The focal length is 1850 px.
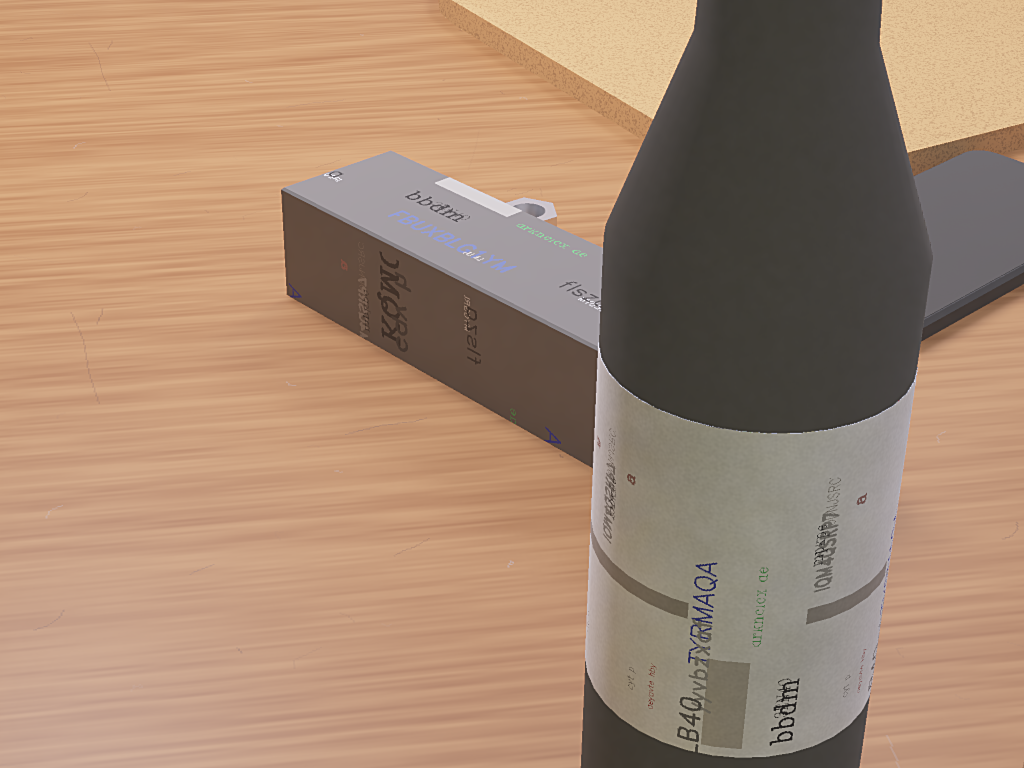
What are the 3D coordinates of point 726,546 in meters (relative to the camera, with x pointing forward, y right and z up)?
(0.338, 0.039, -0.030)

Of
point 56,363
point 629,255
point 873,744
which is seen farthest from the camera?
point 56,363

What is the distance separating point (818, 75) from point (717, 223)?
0.030m

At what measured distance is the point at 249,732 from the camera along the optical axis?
1.400 ft

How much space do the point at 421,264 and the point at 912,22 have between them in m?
0.385

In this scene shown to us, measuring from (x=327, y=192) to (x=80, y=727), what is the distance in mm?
218

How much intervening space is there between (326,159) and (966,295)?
0.251 m

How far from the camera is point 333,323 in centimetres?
59.7

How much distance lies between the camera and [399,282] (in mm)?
562

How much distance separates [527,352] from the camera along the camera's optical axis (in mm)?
527

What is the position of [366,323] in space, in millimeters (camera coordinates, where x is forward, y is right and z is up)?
(583, -46, 19)

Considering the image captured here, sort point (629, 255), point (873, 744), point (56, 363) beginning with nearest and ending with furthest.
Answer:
1. point (629, 255)
2. point (873, 744)
3. point (56, 363)

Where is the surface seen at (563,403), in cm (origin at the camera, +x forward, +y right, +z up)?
(52.3, 1.5, -0.6)

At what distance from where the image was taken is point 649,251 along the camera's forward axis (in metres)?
0.322

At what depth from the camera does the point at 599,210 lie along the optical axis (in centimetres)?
67.4

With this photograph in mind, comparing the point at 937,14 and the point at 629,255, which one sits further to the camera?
the point at 937,14

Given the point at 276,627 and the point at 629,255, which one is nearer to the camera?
the point at 629,255

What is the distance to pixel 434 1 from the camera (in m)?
0.871

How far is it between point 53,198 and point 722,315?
419mm

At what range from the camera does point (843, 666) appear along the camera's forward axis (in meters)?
0.359

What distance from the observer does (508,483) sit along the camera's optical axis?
1.698 feet

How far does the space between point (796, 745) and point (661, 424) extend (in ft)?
0.253

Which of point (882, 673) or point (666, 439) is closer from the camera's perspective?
point (666, 439)
